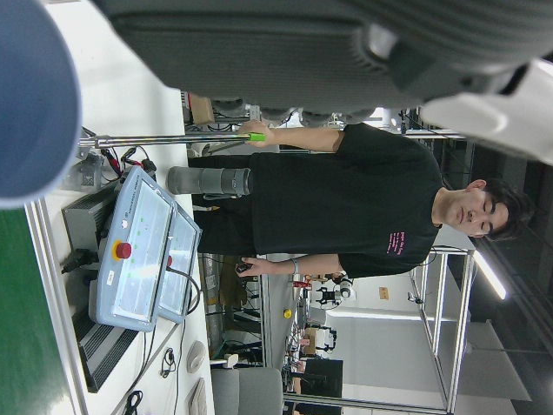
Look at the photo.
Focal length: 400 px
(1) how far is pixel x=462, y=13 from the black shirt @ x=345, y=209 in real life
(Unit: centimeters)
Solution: 118.2 cm
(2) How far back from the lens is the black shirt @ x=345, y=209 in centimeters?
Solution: 123.3 cm
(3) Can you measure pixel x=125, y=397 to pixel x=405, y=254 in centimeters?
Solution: 88.9 cm
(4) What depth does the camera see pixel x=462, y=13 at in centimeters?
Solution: 6.6 cm
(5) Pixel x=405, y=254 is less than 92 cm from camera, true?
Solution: no
